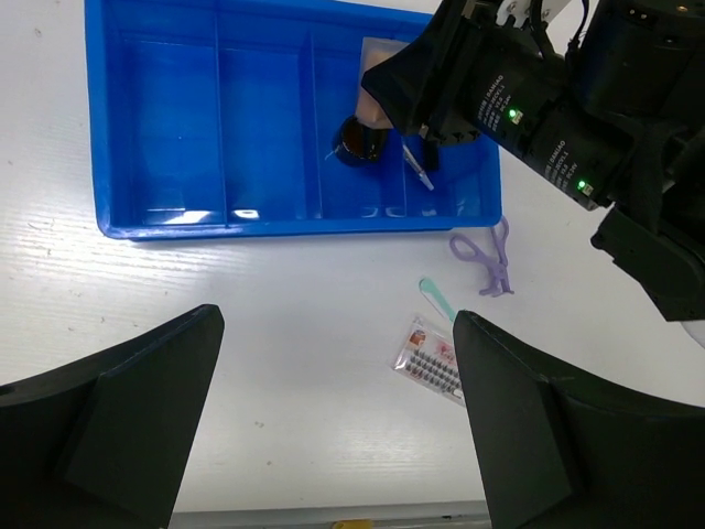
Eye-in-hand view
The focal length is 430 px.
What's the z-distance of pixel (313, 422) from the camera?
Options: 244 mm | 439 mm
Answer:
439 mm
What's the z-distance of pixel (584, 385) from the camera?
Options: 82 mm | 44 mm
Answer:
82 mm
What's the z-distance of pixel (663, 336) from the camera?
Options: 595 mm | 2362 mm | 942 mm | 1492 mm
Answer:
595 mm
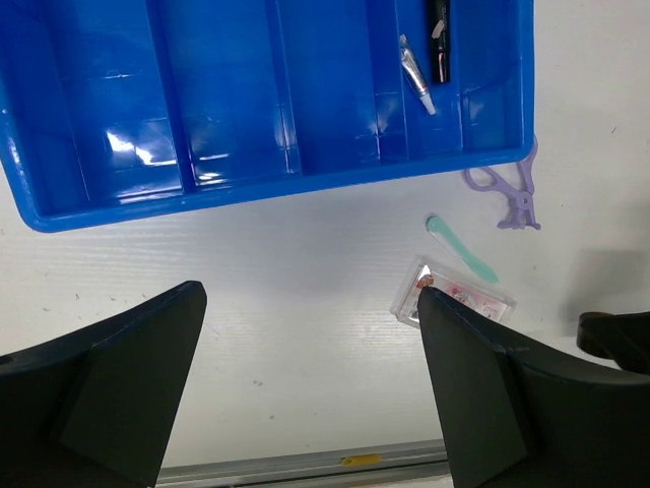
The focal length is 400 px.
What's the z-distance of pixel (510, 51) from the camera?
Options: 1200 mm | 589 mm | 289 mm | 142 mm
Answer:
289 mm
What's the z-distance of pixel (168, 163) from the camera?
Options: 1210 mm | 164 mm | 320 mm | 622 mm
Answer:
320 mm
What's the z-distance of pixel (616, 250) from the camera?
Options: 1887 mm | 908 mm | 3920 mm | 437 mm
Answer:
437 mm
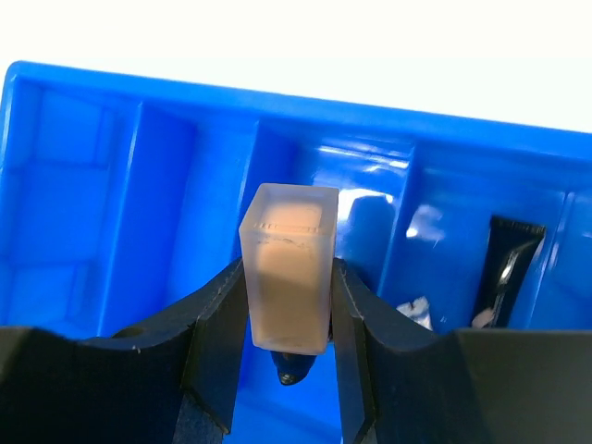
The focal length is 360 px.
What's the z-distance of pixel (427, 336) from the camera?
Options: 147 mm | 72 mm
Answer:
72 mm
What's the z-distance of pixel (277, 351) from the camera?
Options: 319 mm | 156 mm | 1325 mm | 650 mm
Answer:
156 mm
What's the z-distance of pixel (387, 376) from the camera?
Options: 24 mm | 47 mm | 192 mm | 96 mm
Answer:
47 mm
